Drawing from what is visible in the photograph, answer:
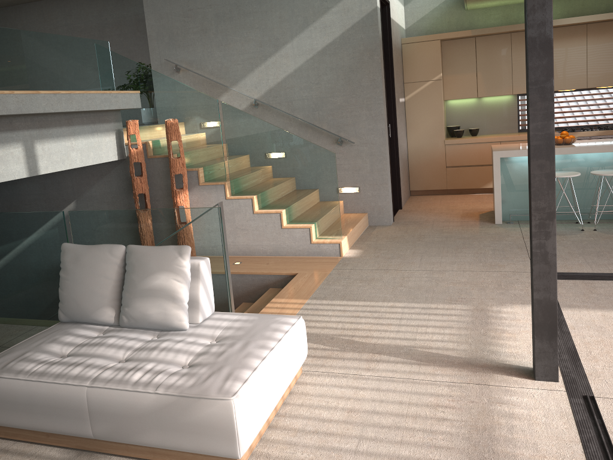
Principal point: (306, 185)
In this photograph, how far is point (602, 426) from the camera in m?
2.55

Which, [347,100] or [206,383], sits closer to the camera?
[206,383]

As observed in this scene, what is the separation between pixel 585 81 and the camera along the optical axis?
7.96 meters

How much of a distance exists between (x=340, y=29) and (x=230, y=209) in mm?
2680

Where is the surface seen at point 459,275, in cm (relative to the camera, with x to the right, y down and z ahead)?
(139, 81, 480)

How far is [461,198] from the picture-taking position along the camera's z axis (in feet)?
27.2

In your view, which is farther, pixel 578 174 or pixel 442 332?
pixel 578 174

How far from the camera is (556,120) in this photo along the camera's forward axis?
28.4 feet

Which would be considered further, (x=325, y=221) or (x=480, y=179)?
(x=480, y=179)

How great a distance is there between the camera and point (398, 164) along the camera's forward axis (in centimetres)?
775

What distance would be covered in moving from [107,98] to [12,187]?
2407mm

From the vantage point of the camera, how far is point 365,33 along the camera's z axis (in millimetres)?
6612

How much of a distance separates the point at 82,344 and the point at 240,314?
93cm

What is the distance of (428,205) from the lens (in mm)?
7950

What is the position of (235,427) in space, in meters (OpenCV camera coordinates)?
(-0.31, 1.06, 2.32)

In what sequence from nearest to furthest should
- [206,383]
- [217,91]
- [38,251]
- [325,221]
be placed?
[206,383] < [38,251] < [325,221] < [217,91]

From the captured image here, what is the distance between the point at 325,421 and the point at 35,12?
11.4 meters

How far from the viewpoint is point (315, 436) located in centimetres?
265

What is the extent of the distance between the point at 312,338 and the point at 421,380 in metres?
0.93

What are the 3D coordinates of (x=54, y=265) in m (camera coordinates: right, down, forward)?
(-2.04, 0.64, 4.29)

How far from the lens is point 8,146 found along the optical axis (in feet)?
15.5

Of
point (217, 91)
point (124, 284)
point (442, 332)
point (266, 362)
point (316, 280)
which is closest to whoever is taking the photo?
point (266, 362)

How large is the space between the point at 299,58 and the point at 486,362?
476 centimetres
